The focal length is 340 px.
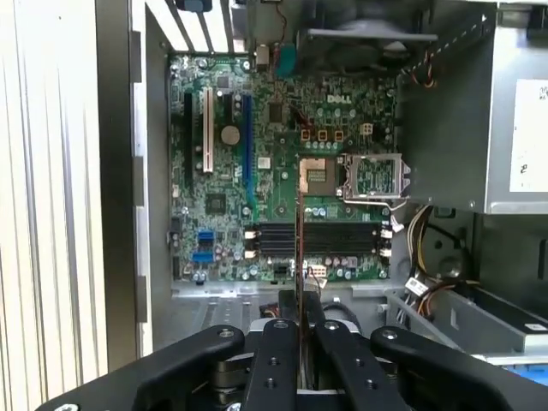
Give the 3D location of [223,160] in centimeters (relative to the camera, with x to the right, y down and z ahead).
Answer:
(-5.5, -5.3, 36.4)

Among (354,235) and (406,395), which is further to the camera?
(354,235)

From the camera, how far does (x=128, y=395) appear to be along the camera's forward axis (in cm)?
7.8

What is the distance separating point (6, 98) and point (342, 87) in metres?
0.359

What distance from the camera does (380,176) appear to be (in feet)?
1.241

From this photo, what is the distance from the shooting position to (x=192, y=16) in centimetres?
27.3

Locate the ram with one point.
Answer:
(299,244)

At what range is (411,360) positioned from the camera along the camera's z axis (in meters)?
0.096

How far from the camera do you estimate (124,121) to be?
0.673 feet

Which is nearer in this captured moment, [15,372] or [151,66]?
[151,66]

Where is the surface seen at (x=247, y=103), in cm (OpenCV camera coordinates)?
(-2.9, -11.1, 35.4)

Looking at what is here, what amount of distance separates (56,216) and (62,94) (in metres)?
0.132

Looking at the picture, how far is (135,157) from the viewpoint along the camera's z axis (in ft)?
0.693

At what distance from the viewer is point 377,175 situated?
378 millimetres

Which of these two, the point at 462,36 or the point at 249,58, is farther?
the point at 249,58

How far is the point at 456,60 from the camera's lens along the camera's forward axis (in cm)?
27.3

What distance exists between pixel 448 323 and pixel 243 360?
317 millimetres

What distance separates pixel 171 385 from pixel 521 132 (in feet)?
0.887
